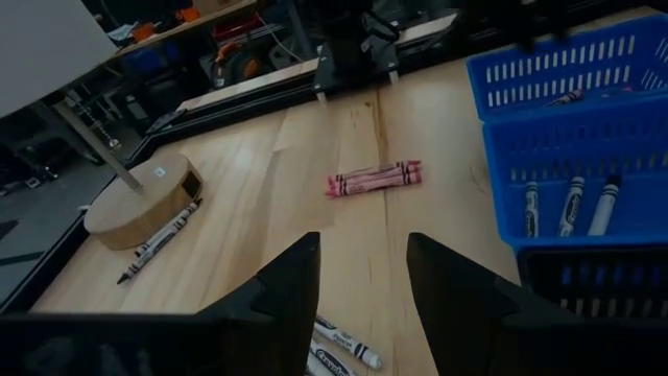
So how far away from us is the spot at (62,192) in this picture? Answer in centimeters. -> 287.5
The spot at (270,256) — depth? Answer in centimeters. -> 29.7
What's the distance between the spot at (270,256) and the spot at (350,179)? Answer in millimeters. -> 105
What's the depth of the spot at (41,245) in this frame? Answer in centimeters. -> 226.4
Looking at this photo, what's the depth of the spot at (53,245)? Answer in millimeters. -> 403
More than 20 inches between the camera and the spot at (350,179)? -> No.
